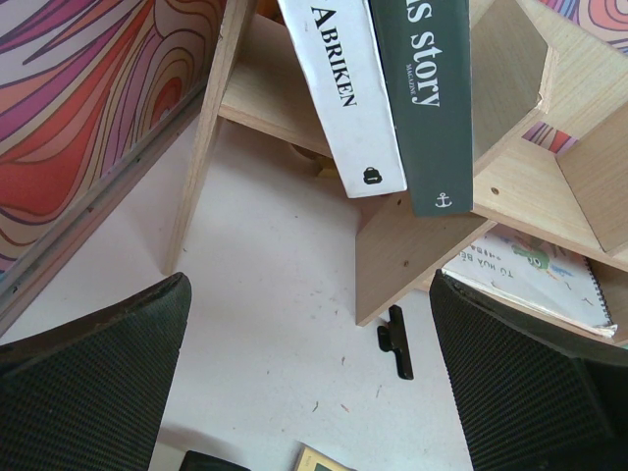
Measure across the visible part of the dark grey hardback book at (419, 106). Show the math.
Real size ≈ 4.0 cm
Edge pixels: (391, 108), (471, 105)
Size in the image = √((471 - 391)² + (108 - 105)²) = 80 px
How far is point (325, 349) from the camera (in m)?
0.468
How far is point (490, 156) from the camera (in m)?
0.282
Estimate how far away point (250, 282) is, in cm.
48.0
